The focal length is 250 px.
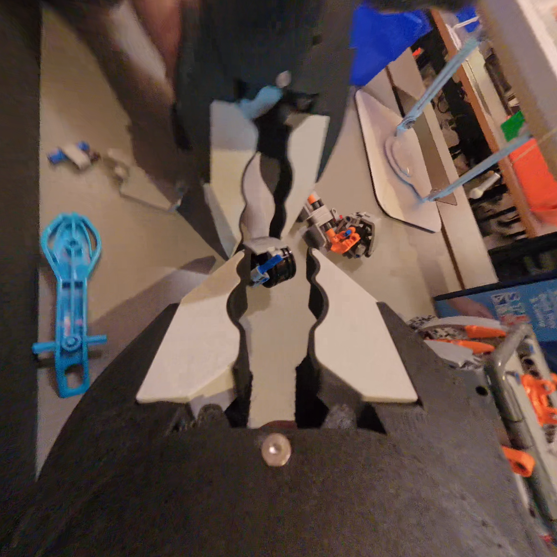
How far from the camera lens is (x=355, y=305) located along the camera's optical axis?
0.092 metres

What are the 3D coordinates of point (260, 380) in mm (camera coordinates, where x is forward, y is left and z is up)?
(185, 13, -75)

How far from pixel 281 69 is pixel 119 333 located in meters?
0.165

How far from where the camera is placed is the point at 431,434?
5.6cm

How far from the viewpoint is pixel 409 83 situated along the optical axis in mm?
544

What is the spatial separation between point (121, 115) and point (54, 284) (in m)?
0.131

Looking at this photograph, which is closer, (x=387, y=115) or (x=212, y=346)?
(x=212, y=346)

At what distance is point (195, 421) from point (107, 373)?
2.7 cm

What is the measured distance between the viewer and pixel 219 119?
12.5cm

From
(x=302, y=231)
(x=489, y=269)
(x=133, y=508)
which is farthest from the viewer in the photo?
(x=489, y=269)

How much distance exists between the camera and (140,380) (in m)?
0.066

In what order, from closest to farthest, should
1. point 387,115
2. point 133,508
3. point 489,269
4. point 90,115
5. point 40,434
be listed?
point 133,508 < point 40,434 < point 90,115 < point 387,115 < point 489,269

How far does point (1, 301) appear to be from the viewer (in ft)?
0.371

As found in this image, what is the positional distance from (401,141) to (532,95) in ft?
0.599

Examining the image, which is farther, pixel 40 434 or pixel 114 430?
pixel 40 434

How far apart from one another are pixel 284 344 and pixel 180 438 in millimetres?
157

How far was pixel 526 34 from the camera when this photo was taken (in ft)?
0.784

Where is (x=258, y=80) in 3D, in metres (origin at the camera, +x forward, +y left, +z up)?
(0.119, 0.009, 0.095)

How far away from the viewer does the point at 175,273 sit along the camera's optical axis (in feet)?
0.569

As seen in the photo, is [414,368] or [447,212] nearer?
[414,368]

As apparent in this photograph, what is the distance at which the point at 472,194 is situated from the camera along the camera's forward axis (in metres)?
1.495

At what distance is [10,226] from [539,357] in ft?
1.088

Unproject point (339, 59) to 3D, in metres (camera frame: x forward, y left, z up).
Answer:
(0.129, -0.031, 0.114)
